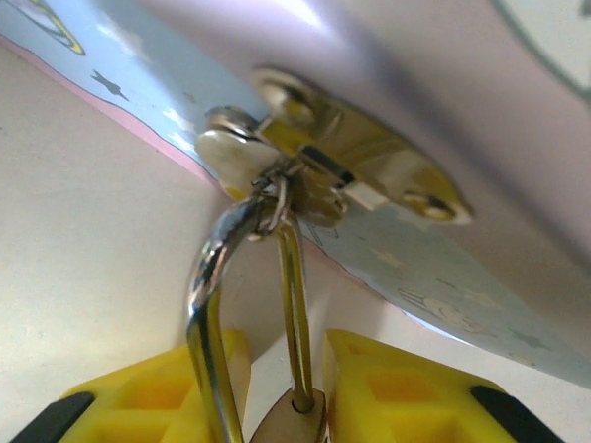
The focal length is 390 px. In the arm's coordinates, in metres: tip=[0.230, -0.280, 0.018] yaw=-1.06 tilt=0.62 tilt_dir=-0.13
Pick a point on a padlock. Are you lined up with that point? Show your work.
Padlock: pixel (293, 415)
Where the gripper would land, going straight down: (280, 349)
Offset right in the image ≈ -0.004 m
Offset up in the image ≈ -0.008 m
Image right, in the arm's axes = (cos(yaw), sin(yaw)) = (cos(-1.06), sin(-1.06)) = (0.489, -0.872)
Image up, in the arm's axes = (-sin(yaw), cos(yaw)) = (0.872, 0.489)
Move = offset right × image right + offset up × image up = -0.004 × (0.489, -0.872) + (-0.008) × (0.872, 0.489) = (-0.009, 0.000) m
New position = tip + move = (0.230, -0.280) + (-0.009, 0.000) = (0.221, -0.280) m
Distance to move = √((-0.009)² + 0.000²) = 0.009 m
Lined up (within 0.02 m)? 0.009 < 0.02, so yes
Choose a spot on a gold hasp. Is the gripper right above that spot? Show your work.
Gold hasp: pixel (354, 165)
Where the gripper would land, going straight down: (280, 349)
Offset right in the image ≈ -0.009 m (measured in the arm's xy plane; from this camera angle, the point appears right of the landing spot)
Offset up in the image ≈ 0.038 m
Image right, in the arm's axes = (cos(yaw), sin(yaw)) = (cos(-1.06), sin(-1.06)) = (0.489, -0.872)
Image up, in the arm's axes = (-sin(yaw), cos(yaw)) = (0.872, 0.489)
Move = offset right × image right + offset up × image up = -0.009 × (0.489, -0.872) + 0.038 × (0.872, 0.489) = (0.029, 0.026) m
New position = tip + move = (0.230, -0.280) + (0.029, 0.026) = (0.259, -0.254) m
Distance to move = √(0.029² + 0.026²) = 0.039 m
Lined up (within 0.02 m)? 0.039 ≥ 0.02, so no
